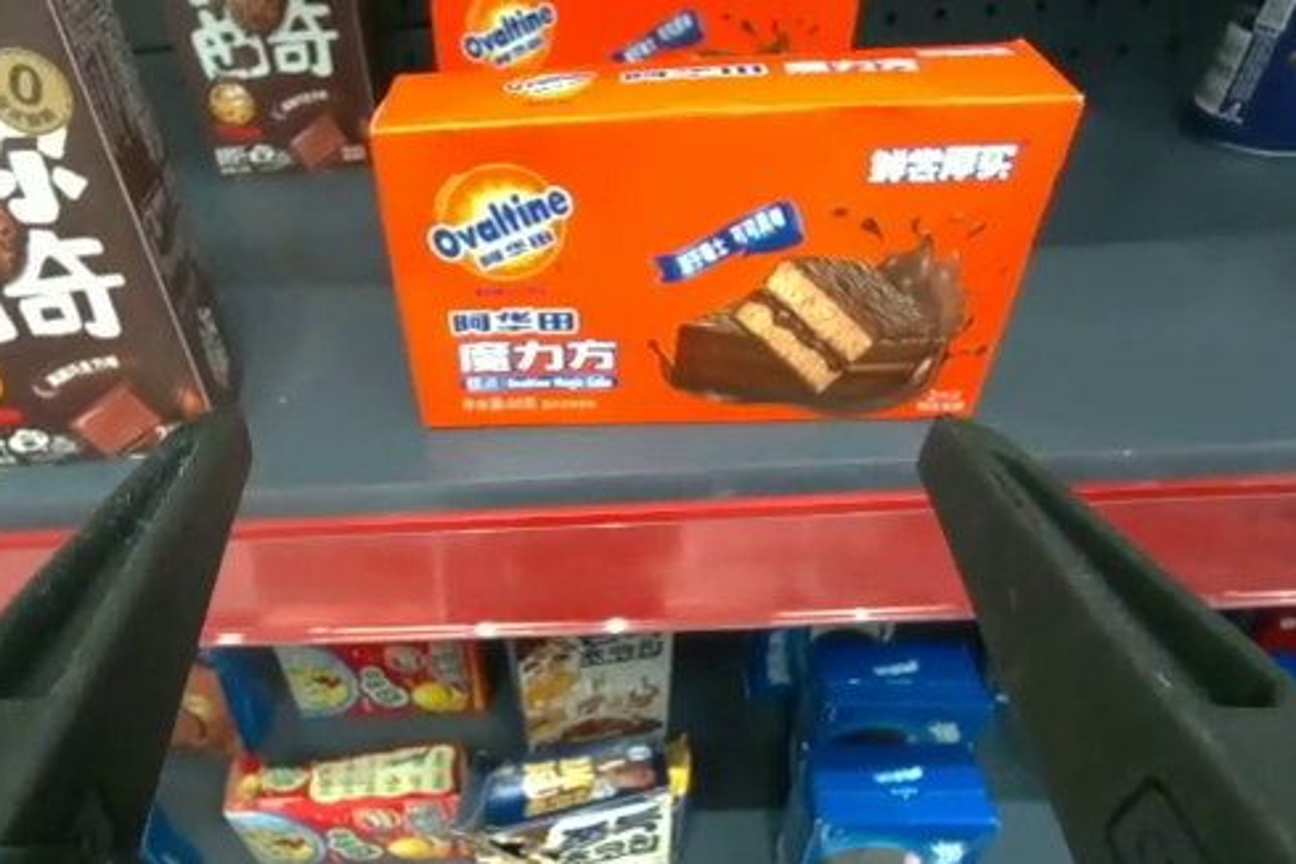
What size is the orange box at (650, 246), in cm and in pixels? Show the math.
Real span ≈ 16.7 cm
Endpoints: (393, 260), (1036, 226)
Span in pixels = √((1036 - 393)² + (260 - 226)²) = 644 px
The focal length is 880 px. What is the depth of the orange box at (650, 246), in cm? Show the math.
Distance = focal length × real span / span in pixels = 880 × 16.7 / 644 = 22.8 cm
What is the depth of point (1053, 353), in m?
0.295
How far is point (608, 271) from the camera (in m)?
0.237
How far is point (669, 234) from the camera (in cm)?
22.9
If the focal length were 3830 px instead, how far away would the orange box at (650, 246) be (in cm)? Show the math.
Distance = focal length × real span / span in pixels = 3830 × 16.7 / 644 = 99.3 cm
